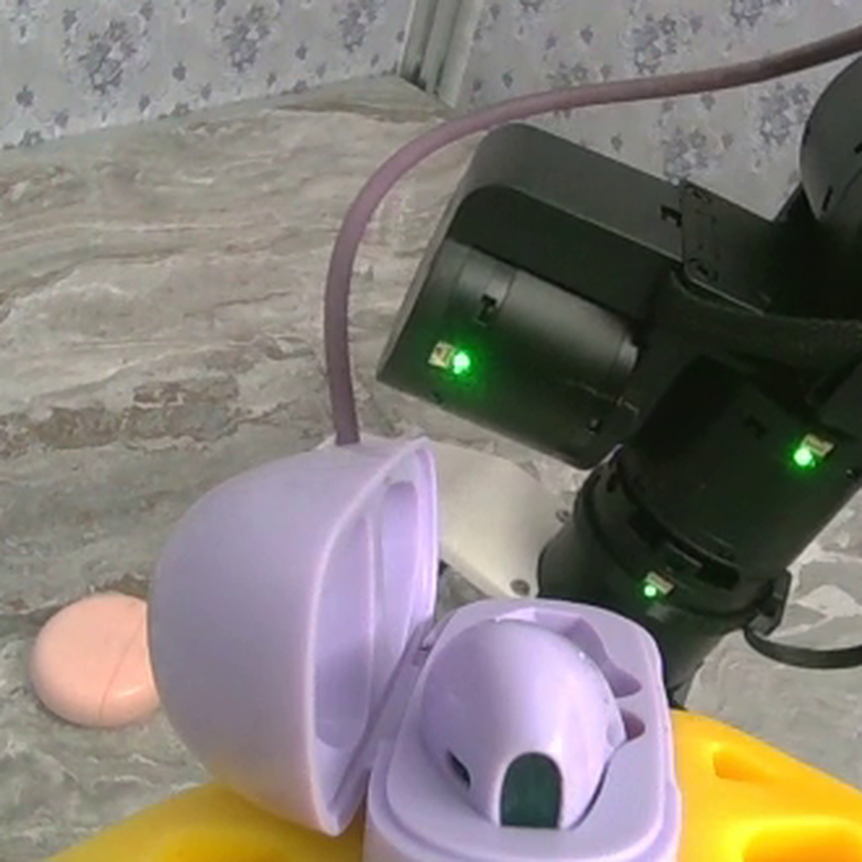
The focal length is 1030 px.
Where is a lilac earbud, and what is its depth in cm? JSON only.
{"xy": [521, 722], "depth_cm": 6.2}
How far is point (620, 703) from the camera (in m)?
0.075
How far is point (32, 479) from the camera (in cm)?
42.1
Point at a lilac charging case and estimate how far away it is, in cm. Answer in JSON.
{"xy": [296, 641], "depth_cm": 5.9}
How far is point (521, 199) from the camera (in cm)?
22.4
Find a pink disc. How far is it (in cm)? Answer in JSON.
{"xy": [92, 670], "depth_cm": 34.2}
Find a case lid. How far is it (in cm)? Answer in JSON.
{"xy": [296, 578], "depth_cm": 6.1}
